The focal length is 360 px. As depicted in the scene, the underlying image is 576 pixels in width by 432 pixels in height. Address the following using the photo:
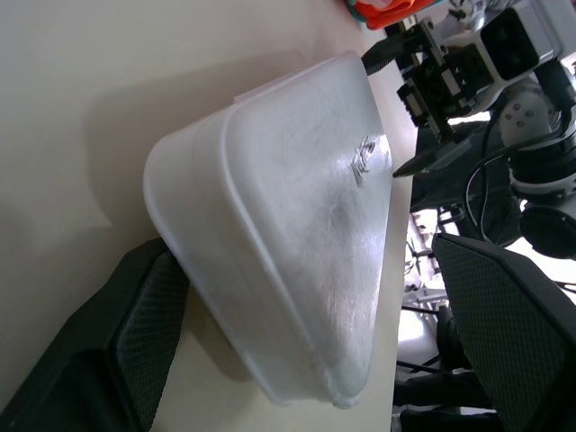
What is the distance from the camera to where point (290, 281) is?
7.5 cm

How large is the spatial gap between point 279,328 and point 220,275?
1.8 cm

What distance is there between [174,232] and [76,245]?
24 millimetres

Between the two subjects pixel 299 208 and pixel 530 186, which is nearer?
pixel 299 208

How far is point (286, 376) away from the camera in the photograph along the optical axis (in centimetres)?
8.8

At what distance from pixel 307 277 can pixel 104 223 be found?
0.051m

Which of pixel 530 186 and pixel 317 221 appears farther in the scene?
pixel 530 186

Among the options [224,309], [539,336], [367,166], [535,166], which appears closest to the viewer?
[539,336]

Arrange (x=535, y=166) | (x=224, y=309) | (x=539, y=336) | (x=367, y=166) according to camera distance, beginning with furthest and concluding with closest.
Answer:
(x=535, y=166) > (x=367, y=166) > (x=224, y=309) > (x=539, y=336)

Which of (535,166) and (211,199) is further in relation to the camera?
(535,166)

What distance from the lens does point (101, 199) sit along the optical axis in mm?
86

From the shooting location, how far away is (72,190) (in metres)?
0.081

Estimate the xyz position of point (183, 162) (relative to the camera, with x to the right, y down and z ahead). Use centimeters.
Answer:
(-2.1, -1.1, 7.2)

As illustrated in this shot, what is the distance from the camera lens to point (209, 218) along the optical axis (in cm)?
7.1

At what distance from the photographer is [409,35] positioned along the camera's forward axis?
0.844 feet

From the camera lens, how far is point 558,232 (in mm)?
348

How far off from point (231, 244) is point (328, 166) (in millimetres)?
55

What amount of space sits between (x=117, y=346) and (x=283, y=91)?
78mm

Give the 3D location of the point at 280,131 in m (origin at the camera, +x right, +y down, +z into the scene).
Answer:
(-0.002, -0.022, 0.090)

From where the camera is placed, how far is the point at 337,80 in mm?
150

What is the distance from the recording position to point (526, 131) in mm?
312

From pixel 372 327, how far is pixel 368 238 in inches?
1.35

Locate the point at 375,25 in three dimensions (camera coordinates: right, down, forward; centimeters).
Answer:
(10.7, -23.6, 43.1)
